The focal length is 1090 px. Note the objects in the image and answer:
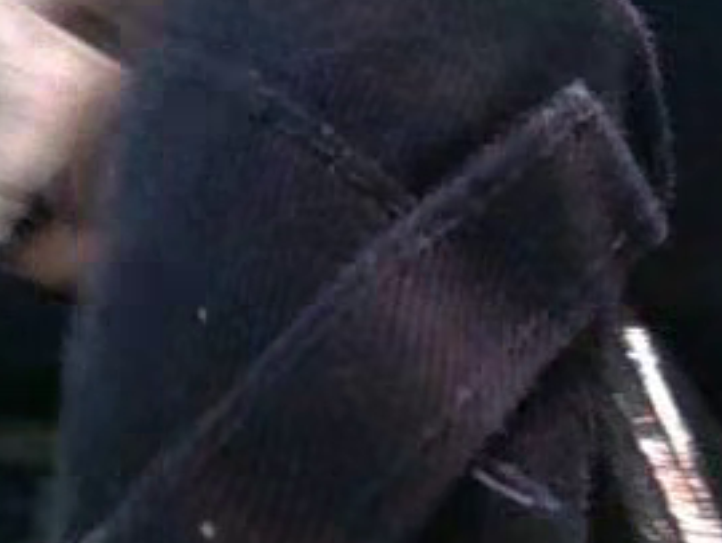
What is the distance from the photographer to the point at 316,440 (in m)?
0.056

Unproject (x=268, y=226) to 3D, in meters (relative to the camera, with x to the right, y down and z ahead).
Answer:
(-0.005, -0.002, 0.059)

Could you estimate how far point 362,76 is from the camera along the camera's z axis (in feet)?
0.205

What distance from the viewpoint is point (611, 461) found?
0.062 m

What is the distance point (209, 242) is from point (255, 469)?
0.041ft

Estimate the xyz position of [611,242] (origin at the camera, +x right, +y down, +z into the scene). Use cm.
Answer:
(1.5, -0.2, 6.5)

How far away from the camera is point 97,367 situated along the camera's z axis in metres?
0.060

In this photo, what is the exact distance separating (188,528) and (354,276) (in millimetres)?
15

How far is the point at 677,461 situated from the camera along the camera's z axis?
6.4cm

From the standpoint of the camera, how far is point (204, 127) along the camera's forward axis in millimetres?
61

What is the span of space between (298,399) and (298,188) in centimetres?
1.2

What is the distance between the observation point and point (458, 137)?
0.205 feet

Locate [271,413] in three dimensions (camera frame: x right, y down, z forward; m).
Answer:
(-0.005, 0.007, 0.056)

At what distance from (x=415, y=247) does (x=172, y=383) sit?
0.015 metres

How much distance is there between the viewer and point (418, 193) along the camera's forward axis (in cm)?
6.0

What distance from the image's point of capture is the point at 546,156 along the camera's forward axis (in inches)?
2.52
